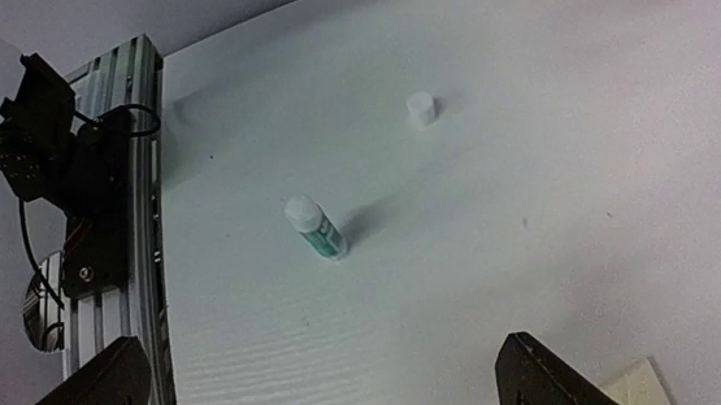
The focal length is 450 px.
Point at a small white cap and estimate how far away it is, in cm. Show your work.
Location: (420, 104)
Opposite edges: (419, 92), (425, 126)
Span in the image = √((425 − 419)² + (126 − 92)²) = 35 px
Physical span ≈ 2.7 cm
Distance = focal length × physical span ÷ span in the image = 450 × 2.7 ÷ 35 = 34.7 cm
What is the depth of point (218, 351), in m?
0.289
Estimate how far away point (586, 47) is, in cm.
33.7
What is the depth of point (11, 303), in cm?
35.8
